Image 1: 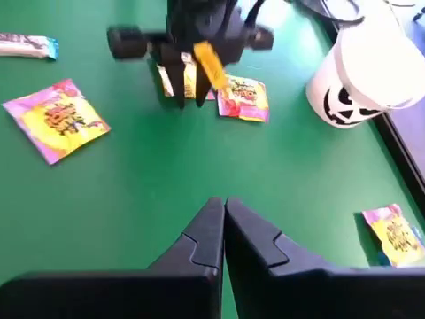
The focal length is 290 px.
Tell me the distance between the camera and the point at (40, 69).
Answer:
32.2 cm
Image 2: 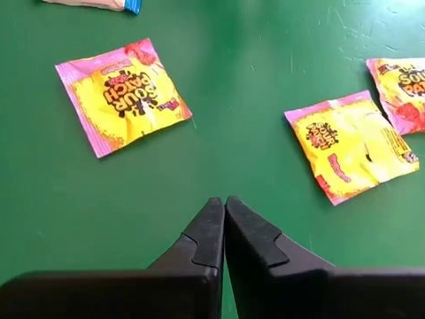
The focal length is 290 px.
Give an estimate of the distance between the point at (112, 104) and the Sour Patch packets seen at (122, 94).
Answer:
1.0 cm
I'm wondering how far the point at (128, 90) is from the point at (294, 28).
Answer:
17.1 cm
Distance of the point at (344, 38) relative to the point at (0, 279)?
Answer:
33.2 cm
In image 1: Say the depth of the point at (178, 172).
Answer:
33.5 cm
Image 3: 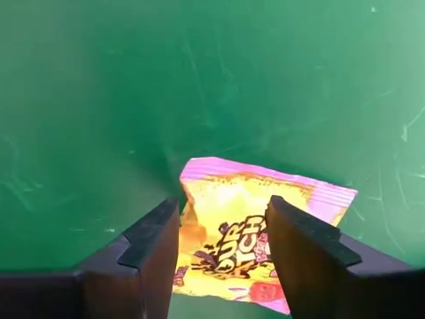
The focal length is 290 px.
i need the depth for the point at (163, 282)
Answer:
7.7 cm
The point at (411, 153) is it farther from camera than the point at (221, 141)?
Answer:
yes
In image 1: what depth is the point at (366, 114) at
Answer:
43.7 cm
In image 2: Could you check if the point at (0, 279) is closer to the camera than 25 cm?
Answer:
yes
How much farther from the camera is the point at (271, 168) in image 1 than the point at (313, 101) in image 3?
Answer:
27.6 cm
